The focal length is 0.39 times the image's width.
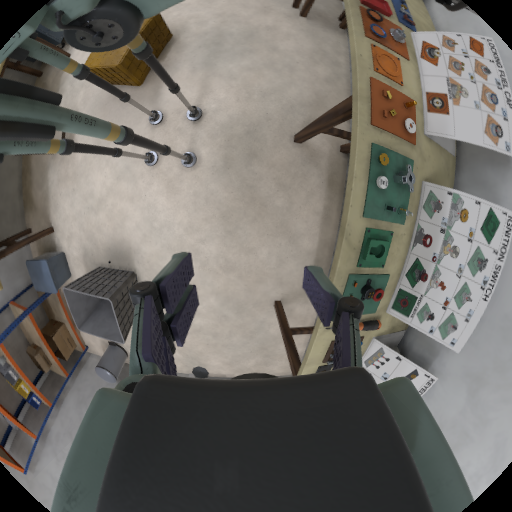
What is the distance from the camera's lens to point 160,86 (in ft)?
2.712

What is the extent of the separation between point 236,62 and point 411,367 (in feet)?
5.758

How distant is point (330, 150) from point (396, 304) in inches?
39.95

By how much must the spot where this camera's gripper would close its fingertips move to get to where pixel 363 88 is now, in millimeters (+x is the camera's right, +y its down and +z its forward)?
(254, -410, 162)

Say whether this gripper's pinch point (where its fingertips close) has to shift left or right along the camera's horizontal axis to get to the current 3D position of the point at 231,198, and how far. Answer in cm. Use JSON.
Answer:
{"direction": "left", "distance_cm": 14.4}

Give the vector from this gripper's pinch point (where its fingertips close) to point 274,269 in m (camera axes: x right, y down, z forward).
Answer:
(0.132, 0.072, 1.231)

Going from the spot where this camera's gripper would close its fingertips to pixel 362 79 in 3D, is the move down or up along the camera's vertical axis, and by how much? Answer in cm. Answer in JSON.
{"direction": "up", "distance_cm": 43.6}

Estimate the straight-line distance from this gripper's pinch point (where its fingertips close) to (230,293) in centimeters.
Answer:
131.2

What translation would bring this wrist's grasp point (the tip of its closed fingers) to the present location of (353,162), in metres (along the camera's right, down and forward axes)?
(0.222, -0.231, 0.240)

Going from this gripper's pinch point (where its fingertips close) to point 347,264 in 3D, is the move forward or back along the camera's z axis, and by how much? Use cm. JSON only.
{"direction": "forward", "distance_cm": 32.4}

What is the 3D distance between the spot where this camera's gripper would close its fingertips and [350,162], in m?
0.410

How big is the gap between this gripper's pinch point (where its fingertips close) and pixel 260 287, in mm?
1293

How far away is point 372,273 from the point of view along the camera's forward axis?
0.474 metres

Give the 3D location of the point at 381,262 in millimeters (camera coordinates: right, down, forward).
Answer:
(336, 17, 457)

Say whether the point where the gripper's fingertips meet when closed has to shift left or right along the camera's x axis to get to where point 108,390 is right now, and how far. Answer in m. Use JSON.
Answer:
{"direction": "left", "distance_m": 0.032}

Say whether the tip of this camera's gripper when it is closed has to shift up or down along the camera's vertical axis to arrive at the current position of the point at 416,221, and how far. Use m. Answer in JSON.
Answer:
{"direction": "up", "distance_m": 0.118}

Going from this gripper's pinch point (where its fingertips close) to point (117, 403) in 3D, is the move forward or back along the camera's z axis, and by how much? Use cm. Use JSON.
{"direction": "back", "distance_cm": 10.3}

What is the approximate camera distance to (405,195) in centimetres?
39.2

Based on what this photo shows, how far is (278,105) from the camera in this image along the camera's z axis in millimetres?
958

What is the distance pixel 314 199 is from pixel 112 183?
1.365 meters
